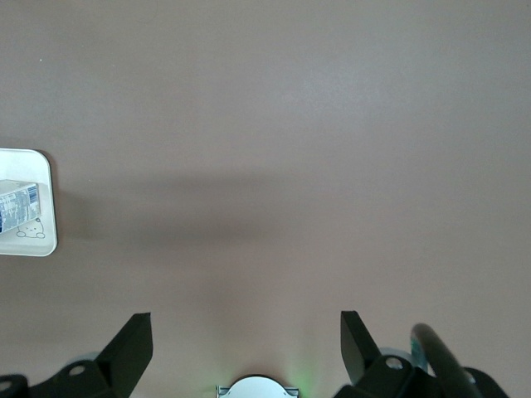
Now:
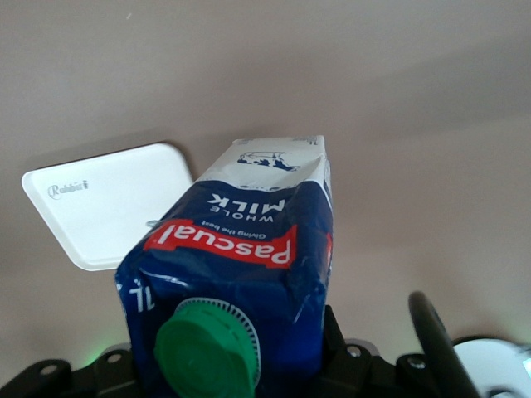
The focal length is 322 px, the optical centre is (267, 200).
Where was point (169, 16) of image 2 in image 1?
[67, 69]
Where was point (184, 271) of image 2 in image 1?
moved
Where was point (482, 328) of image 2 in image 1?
[265, 367]
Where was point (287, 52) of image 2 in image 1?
[141, 113]
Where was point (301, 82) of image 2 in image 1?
[147, 135]
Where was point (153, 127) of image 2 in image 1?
[34, 138]
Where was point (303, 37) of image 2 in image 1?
[153, 107]
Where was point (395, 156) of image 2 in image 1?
[204, 202]
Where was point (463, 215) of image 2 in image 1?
[249, 258]
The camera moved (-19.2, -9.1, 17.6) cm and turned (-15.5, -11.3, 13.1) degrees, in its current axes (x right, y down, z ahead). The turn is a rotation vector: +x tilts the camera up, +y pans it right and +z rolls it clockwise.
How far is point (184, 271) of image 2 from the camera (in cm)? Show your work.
In image 1: it moved, so can't triangulate
Estimated depth ≈ 9.5 cm
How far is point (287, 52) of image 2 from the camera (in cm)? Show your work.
In image 1: (141, 113)
Lens distortion: small
Without the rotation = (141, 113) rotated by (15.5, 11.3, -13.1) degrees = (174, 46)
Parallax in x = 174 - 287 = -113 px
Pixels from centre = 174 - 267 = -93 px
Depth = (focal length × move right - pixels from centre × move ahead) / parallax = (322 × (-19.2) - (-93) × 17.6) / (-113) = (-6182.4 - (-1636.8)) / (-113) = -4545.6 / (-113) = 40.2 cm
